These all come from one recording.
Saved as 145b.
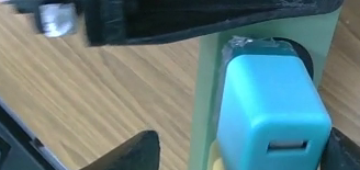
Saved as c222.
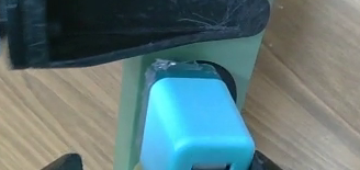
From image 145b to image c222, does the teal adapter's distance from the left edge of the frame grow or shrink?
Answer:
Shrink
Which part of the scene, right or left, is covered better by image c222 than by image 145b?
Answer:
Right
